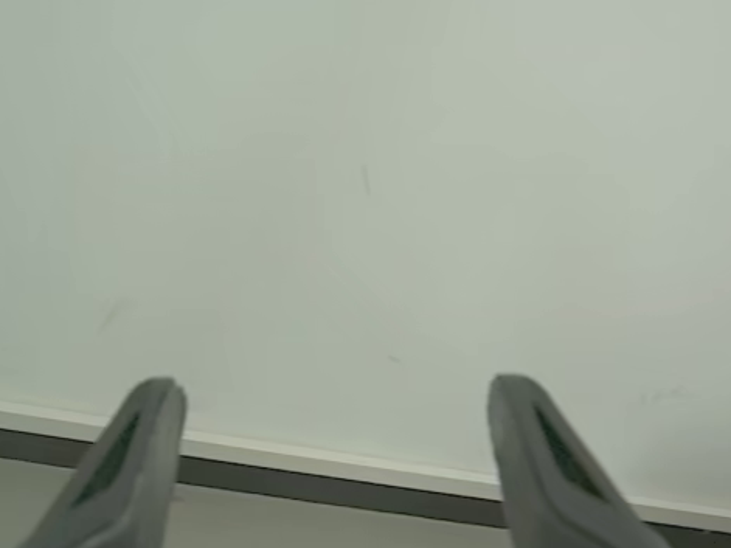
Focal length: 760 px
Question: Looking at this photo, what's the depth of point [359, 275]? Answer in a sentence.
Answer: The camera is 0.71 m from point [359, 275].

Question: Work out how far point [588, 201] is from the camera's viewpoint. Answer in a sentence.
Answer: Its depth is about 0.70 m.

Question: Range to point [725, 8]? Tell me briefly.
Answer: Maybe 0.64 m.

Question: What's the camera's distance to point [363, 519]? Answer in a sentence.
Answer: The depth is 0.82 m.

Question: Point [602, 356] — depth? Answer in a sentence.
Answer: That's 0.78 m.

